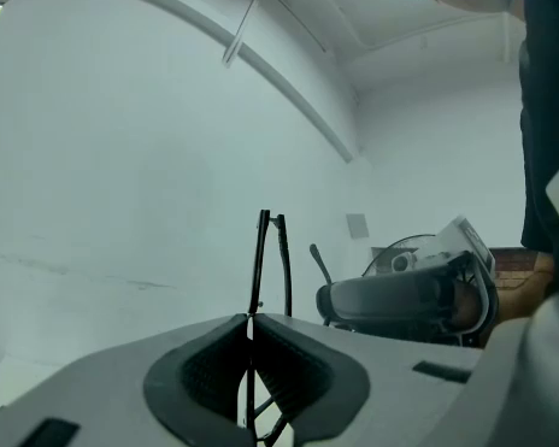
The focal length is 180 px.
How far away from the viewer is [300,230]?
965mm

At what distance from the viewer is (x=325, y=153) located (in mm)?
1244

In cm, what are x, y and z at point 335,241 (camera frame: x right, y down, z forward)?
(39.3, 12.5, 127.5)

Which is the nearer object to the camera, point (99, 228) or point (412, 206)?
point (99, 228)

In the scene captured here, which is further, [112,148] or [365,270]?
[365,270]

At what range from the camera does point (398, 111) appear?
151.6cm

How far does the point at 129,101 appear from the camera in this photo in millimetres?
371

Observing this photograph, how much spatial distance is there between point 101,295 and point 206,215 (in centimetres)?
39.9

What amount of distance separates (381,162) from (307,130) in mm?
847

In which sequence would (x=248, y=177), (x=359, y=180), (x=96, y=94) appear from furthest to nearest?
(x=359, y=180)
(x=248, y=177)
(x=96, y=94)

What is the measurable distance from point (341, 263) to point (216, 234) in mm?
1054

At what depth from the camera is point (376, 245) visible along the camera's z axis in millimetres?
1376

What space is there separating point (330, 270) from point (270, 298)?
58.5cm

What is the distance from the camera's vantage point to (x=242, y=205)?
686 mm

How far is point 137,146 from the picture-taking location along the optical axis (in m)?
0.403

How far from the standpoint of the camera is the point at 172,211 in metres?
0.485

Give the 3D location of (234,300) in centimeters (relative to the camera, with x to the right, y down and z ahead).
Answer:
(-16.4, 29.3, 63.9)

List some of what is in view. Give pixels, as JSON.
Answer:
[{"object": "glasses", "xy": [258, 257]}]
